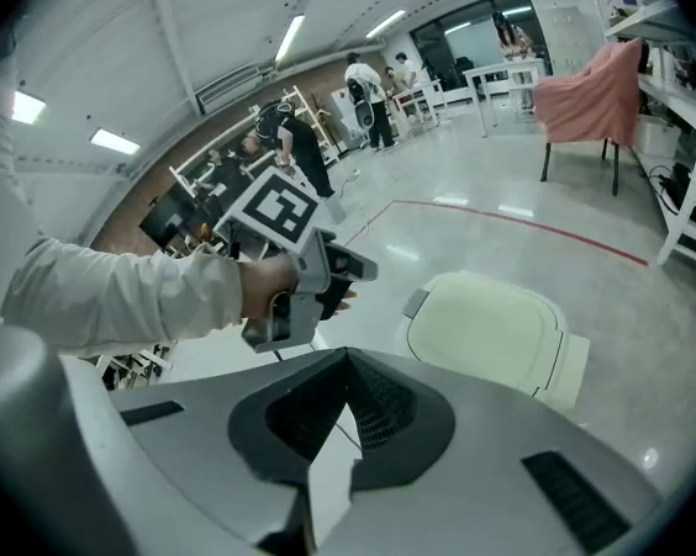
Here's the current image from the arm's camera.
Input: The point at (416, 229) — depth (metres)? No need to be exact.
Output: about 1.06 metres
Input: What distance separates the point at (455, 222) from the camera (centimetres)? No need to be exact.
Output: about 94 centimetres
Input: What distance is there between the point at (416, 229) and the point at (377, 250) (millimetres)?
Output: about 273 millimetres
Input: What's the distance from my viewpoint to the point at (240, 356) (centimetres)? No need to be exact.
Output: about 113 centimetres
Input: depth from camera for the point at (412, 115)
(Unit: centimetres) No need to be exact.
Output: about 313 centimetres
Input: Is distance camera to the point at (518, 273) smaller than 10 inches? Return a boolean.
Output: false
